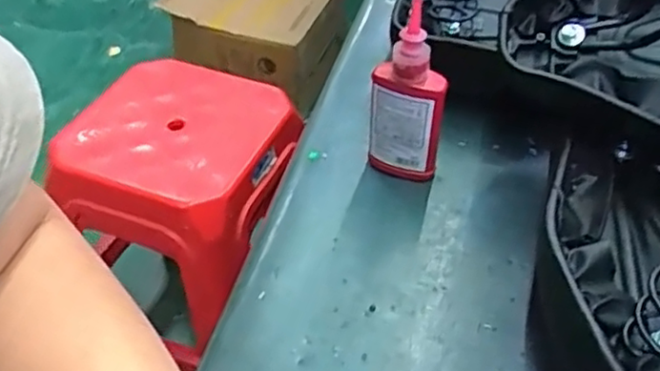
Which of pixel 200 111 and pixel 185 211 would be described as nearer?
pixel 185 211

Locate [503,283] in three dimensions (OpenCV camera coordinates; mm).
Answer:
(121, 69, 472)

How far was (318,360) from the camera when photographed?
0.428 metres

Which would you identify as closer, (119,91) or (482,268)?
(482,268)

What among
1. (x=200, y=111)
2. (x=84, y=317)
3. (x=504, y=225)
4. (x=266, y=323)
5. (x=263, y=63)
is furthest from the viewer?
(x=263, y=63)

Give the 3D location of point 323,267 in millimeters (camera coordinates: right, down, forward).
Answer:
(-4, 58, 482)

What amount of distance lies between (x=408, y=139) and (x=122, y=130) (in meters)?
0.577

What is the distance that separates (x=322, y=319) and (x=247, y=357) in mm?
54

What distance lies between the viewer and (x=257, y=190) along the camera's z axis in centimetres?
96.3

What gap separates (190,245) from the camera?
0.913 metres

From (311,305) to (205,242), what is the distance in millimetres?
471

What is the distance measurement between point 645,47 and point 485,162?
0.153 meters

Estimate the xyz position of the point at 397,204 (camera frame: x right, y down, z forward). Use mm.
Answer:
(53, 15, 533)

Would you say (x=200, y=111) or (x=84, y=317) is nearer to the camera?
(x=84, y=317)

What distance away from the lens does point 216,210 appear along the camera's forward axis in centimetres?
91.4

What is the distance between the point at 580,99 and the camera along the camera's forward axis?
476 mm

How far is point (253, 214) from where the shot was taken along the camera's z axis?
0.923 m

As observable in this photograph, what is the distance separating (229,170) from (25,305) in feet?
2.142

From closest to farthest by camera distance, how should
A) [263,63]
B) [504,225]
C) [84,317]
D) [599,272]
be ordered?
1. [84,317]
2. [599,272]
3. [504,225]
4. [263,63]

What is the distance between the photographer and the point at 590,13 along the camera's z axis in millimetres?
505

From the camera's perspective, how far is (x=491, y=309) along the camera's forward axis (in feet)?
1.492

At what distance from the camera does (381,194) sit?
1.782 ft
